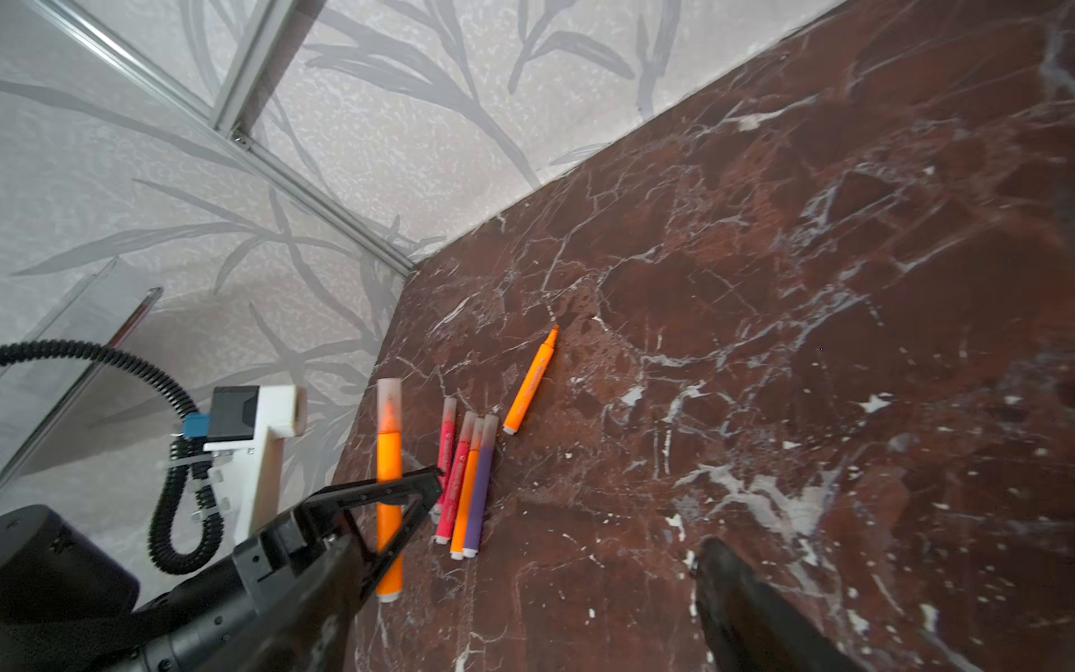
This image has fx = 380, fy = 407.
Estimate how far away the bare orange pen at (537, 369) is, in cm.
39.3
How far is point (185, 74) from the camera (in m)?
0.600
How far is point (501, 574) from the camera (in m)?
0.339
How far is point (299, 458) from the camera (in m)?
0.666
